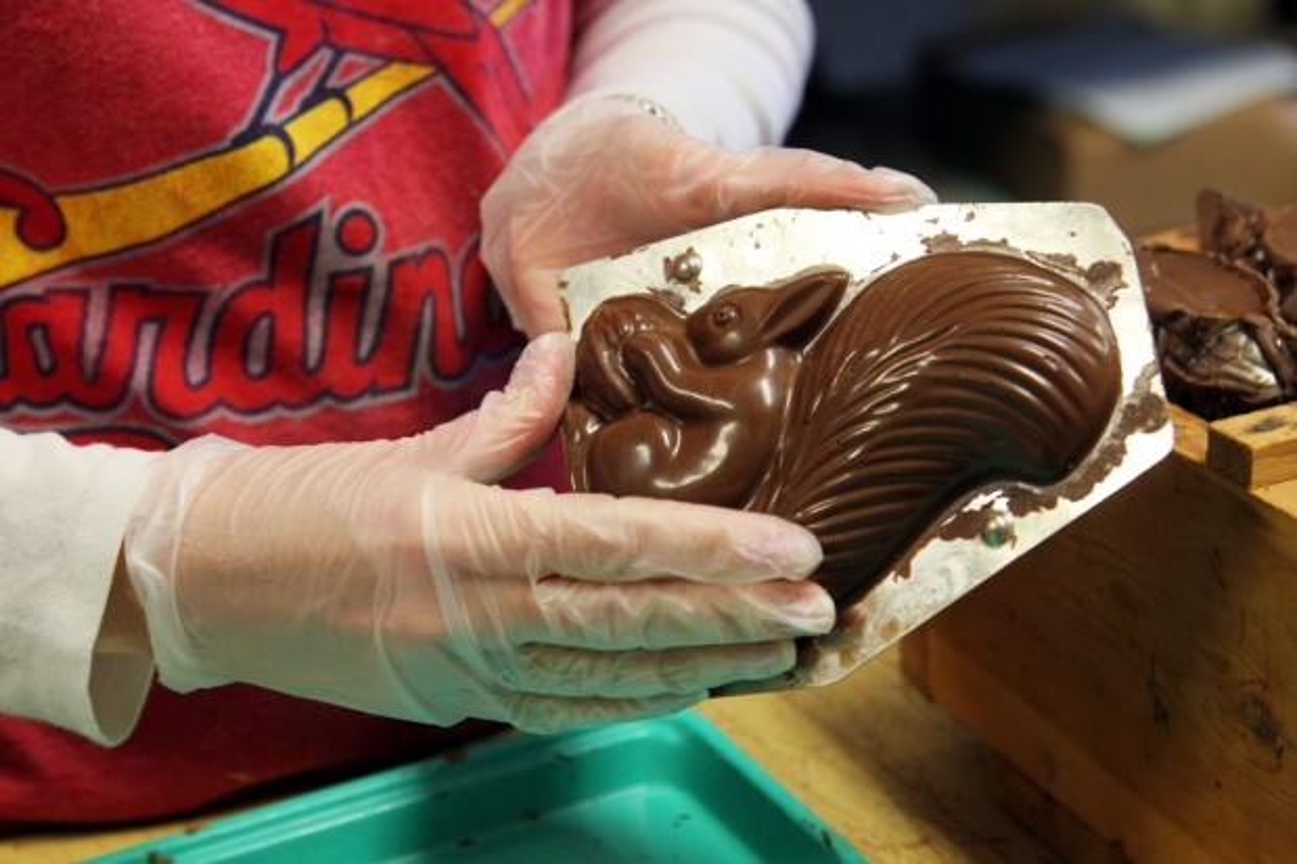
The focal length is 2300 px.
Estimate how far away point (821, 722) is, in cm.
81.6
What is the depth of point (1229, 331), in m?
0.709
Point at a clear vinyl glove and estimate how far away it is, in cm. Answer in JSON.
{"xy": [457, 574], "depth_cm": 65.0}
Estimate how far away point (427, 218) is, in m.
0.793
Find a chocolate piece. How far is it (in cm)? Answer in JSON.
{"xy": [850, 398], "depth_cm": 66.4}
